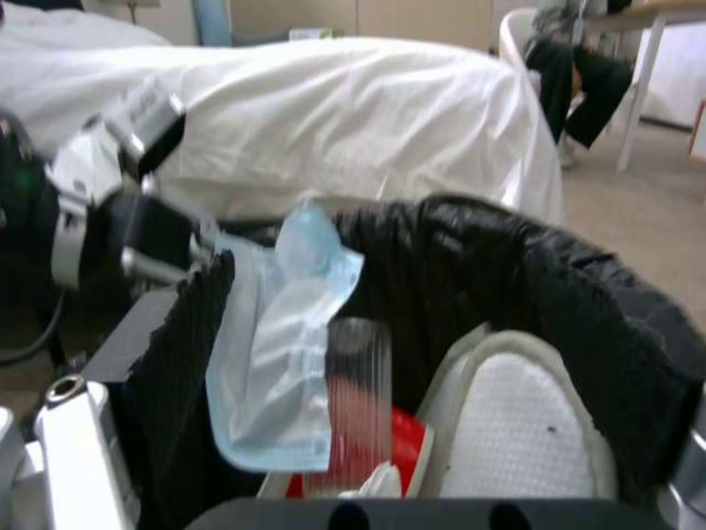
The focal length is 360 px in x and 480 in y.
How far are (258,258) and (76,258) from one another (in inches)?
3.80

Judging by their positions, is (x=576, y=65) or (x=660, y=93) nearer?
(x=576, y=65)

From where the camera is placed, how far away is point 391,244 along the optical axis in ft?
0.820

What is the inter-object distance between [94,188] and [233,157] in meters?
0.434

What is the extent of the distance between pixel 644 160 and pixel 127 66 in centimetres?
317.0

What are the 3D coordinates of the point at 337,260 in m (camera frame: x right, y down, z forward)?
(-0.009, -0.001, 0.211)

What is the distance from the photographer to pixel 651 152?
2.726 m

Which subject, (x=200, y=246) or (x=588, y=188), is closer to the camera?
(x=200, y=246)

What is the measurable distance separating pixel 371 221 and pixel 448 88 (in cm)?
40.1

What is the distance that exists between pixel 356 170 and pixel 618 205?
6.015 ft

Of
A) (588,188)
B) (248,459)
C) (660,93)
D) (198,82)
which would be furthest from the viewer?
(660,93)

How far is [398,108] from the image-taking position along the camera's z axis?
1.931ft

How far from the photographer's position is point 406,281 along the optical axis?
24.9 centimetres

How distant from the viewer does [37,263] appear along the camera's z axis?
197 mm

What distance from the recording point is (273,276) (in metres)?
0.217

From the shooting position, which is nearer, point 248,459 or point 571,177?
point 248,459

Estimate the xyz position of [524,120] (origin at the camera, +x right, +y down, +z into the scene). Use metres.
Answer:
(0.267, -0.166, 0.556)

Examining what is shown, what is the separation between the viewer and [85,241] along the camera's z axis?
19.4 cm

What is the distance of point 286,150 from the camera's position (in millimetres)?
614

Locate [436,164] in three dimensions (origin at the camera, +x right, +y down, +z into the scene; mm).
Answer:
(136, -120, 585)

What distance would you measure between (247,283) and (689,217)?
219.7cm

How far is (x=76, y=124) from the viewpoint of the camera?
2.198 feet

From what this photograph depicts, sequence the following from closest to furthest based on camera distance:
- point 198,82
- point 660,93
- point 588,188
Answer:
1. point 198,82
2. point 588,188
3. point 660,93
